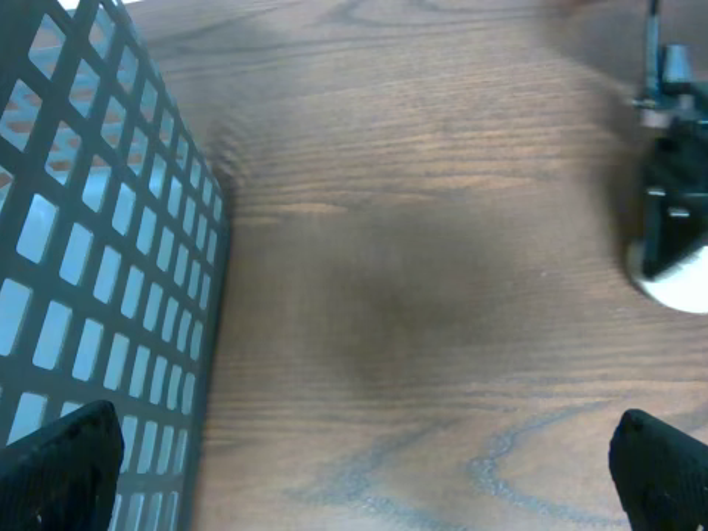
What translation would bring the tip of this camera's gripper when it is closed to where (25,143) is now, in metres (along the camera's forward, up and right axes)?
(0.090, 0.080, -0.127)

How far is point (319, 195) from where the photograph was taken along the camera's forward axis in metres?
0.428

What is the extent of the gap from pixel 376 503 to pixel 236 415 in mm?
120

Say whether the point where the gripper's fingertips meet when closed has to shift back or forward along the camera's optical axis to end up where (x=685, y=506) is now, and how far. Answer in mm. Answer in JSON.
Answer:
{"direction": "back", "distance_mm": 21}

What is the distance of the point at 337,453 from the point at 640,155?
0.341m

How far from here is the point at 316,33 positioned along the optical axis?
0.515 metres

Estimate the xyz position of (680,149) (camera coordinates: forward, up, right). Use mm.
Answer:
(259, 65, 184)

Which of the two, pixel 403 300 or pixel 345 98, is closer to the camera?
pixel 403 300

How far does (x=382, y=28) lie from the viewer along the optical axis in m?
0.500

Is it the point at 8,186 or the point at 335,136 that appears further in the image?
the point at 335,136

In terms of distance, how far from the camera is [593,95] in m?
0.419

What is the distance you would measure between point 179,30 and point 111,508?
58.3 centimetres

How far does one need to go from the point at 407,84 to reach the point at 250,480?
1.216ft

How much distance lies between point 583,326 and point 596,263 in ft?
0.173

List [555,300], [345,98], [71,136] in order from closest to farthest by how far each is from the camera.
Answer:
[71,136] → [555,300] → [345,98]

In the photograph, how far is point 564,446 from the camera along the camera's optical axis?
1.023 ft

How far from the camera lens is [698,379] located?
312 millimetres

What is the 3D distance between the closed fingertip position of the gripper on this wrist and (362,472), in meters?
0.257

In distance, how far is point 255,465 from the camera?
1.124 ft

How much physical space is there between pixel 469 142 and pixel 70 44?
309 millimetres

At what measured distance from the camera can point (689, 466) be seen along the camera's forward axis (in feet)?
0.236

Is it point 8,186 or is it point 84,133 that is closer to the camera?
point 8,186

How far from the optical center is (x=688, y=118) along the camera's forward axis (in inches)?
10.11

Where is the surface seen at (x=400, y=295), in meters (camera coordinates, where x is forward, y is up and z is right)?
(0.375, -0.024, 0.037)

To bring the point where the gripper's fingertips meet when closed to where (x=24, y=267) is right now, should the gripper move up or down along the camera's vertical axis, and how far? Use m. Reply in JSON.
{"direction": "up", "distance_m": 0.033}

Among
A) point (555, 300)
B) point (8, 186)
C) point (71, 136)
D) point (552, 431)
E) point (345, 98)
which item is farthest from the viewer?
point (345, 98)

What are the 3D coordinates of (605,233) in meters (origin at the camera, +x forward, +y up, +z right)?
(0.366, 0.025, 0.198)
